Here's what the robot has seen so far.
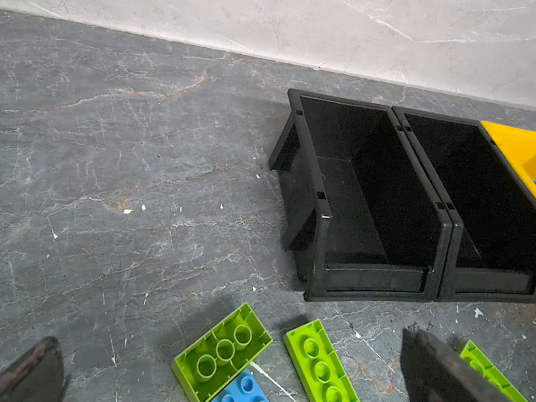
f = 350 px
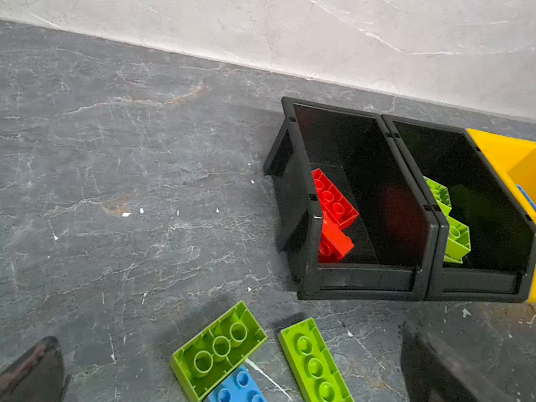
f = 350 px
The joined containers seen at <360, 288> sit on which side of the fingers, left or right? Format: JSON {"value": "right"}
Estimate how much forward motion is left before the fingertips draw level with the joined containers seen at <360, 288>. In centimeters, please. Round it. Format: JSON {"value_cm": 16}
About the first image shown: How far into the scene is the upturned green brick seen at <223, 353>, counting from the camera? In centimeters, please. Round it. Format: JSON {"value_cm": 24}
